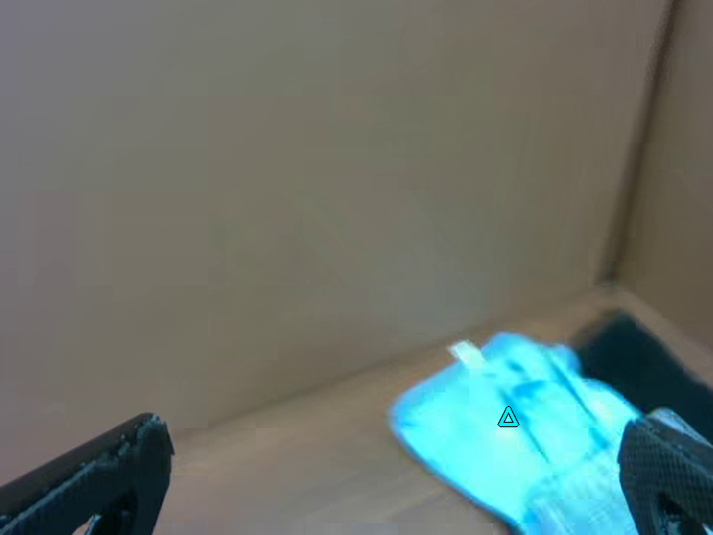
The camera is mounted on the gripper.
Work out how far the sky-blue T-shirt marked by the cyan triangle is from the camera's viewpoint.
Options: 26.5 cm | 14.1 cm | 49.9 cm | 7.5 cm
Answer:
49.9 cm
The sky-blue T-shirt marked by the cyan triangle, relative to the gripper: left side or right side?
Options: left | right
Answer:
right
